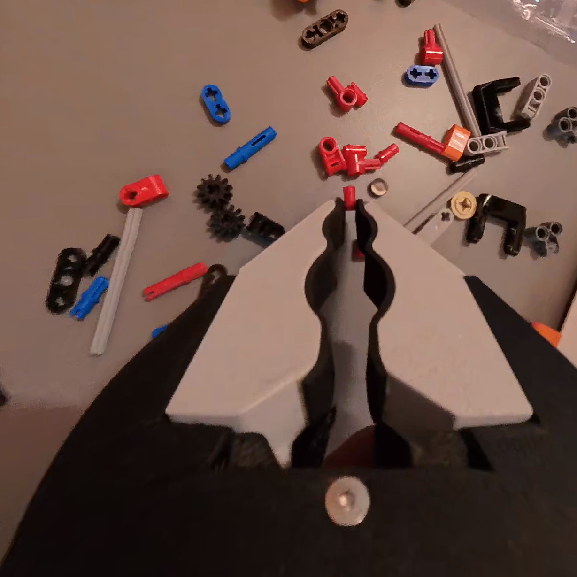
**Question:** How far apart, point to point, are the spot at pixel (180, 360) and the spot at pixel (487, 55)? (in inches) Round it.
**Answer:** ~7 in

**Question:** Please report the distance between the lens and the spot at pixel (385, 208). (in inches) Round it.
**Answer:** ~6 in

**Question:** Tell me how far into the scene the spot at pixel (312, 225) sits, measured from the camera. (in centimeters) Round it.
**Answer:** ~11 cm

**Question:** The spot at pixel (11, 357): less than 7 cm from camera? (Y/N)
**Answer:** N

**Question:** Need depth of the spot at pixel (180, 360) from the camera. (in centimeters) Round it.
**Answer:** ~8 cm

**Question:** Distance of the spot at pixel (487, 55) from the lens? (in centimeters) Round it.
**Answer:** ~16 cm

